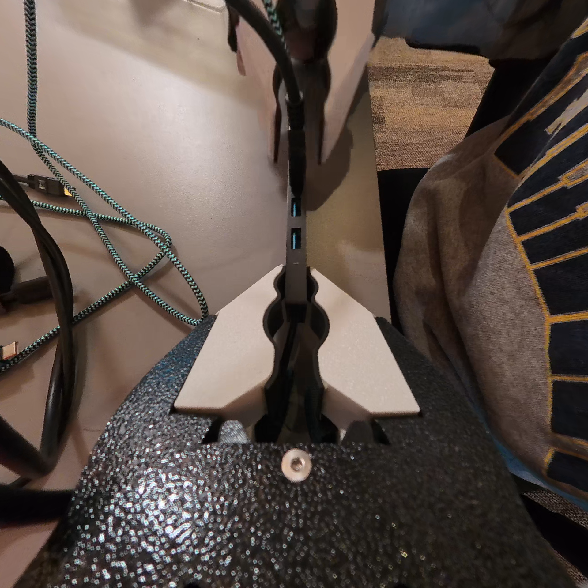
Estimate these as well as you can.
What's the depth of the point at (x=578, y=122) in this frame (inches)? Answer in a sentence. The point at (x=578, y=122) sits 6.0 in from the camera.
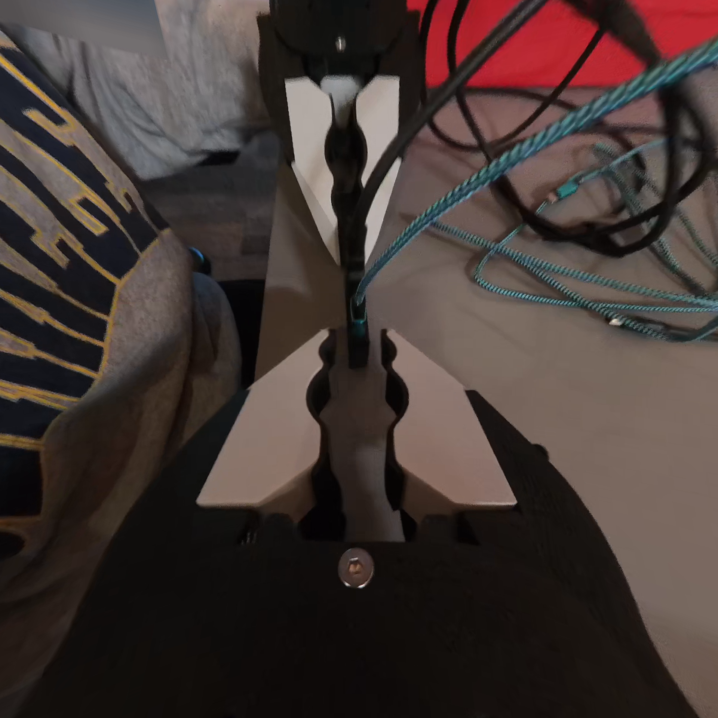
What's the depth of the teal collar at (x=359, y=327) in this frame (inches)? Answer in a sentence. The teal collar at (x=359, y=327) sits 6.1 in from the camera.
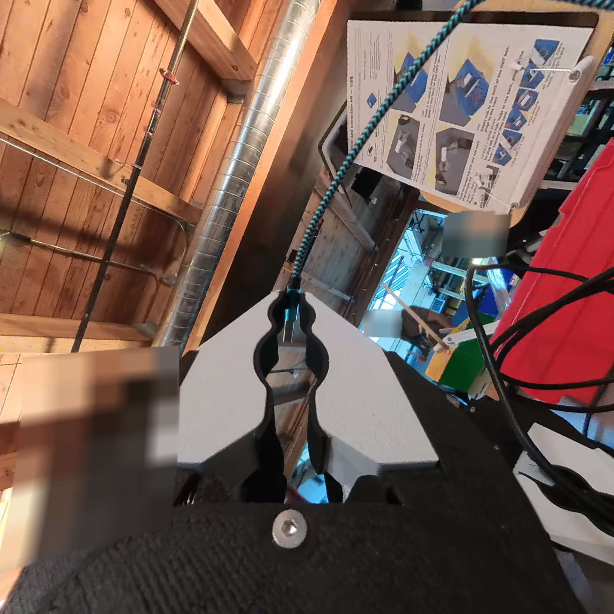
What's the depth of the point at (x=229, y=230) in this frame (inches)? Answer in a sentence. The point at (x=229, y=230) sits 91.2 in from the camera.
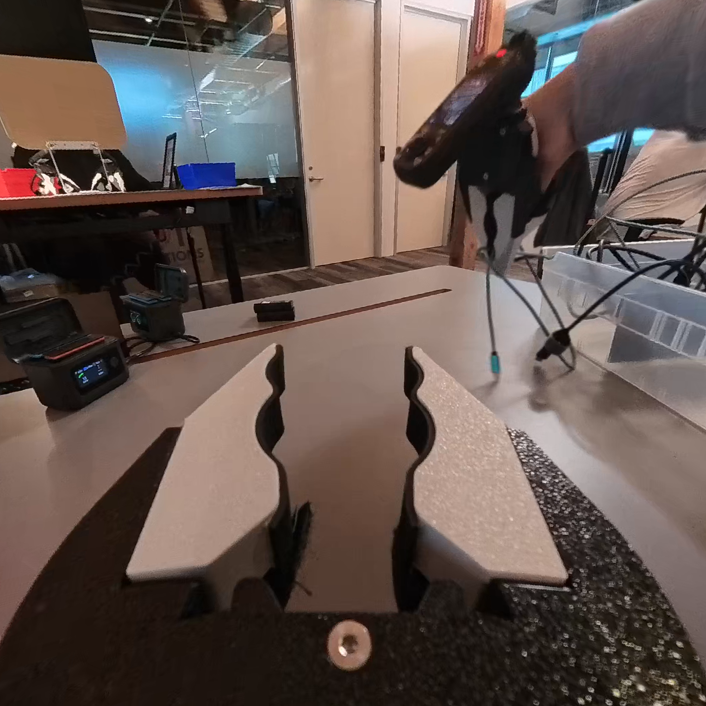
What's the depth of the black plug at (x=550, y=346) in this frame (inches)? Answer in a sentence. The black plug at (x=550, y=346) sits 15.7 in from the camera.
